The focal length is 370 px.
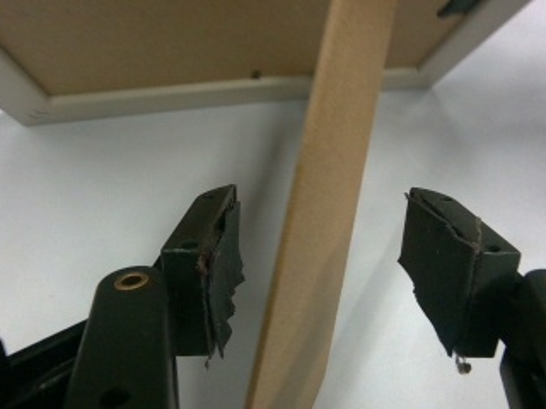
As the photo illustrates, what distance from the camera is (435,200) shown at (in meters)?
0.086

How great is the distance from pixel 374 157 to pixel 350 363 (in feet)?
0.374

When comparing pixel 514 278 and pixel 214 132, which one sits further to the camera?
pixel 214 132

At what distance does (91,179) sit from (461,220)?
0.583 ft

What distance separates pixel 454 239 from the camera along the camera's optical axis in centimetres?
7.3

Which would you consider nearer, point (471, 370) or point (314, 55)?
point (471, 370)

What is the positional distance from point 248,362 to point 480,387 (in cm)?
9.5

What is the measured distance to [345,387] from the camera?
0.477 ft

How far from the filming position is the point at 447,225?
0.076 metres

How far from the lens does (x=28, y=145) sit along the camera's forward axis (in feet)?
0.669

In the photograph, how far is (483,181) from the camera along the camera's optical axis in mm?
206

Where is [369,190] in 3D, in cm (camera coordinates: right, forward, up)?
(5.2, 19.9, 0.8)

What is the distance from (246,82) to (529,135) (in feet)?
0.595

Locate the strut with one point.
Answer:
(328, 212)

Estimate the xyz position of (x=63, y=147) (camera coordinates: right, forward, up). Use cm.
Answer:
(-11.3, 20.4, 3.1)

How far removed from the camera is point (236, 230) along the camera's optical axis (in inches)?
3.79

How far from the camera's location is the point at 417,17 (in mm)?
181
